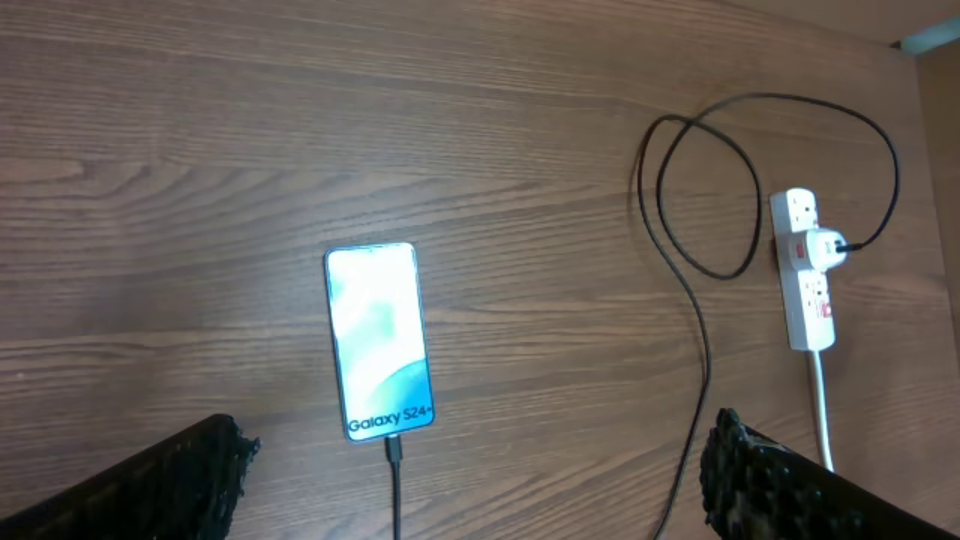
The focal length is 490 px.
Question: How much length does the phone have? A rough figure will do. Answer in a sentence.
Answer: The real-world length of the phone comes to approximately 6 inches.

Question: Kindly provide the distance between the white socket seen at (809, 278) and the charger seen at (704, 345). A rough figure will do. Answer in a sentence.
Answer: A string stretched from the white socket to the charger would measure 7 inches.

Question: Looking at the picture, what's the actual width of the phone? A rough figure will do. Tell me briefly.
Answer: The phone measures 3 inches across.

Question: Can you tell how far the charger is from the camera? A rough figure will do. Answer in a sentence.
Answer: In camera coordinates, the charger has a depth of 22 inches.

